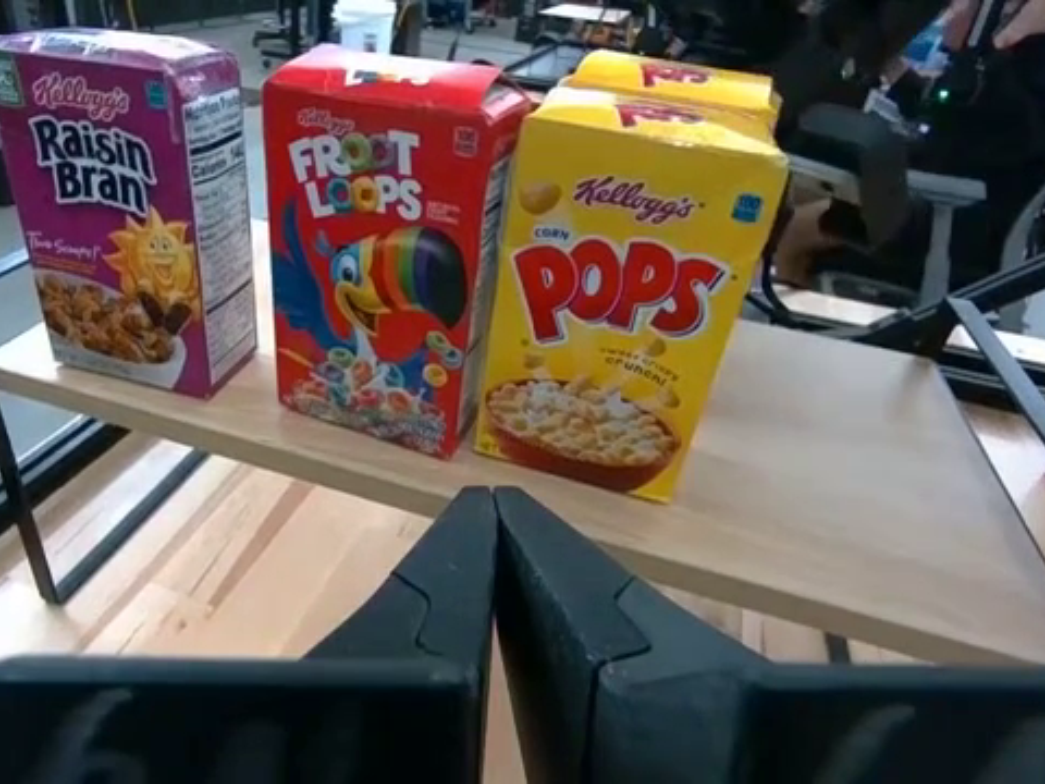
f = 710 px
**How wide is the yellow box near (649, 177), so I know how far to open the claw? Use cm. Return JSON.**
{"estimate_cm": 7}

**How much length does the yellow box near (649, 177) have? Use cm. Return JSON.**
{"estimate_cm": 12}

